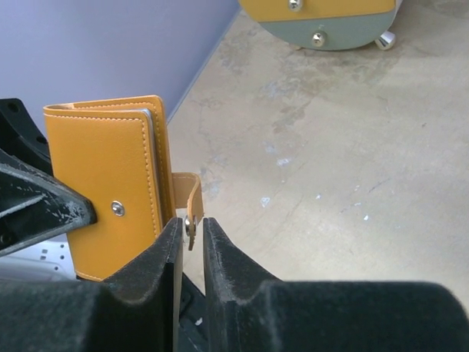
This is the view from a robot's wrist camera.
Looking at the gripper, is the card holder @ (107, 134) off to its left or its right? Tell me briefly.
The card holder? left.
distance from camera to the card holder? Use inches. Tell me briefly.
The camera is 6.5 inches from the card holder.
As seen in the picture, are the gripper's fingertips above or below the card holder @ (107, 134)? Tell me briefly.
In the picture, the gripper's fingertips are below the card holder @ (107, 134).
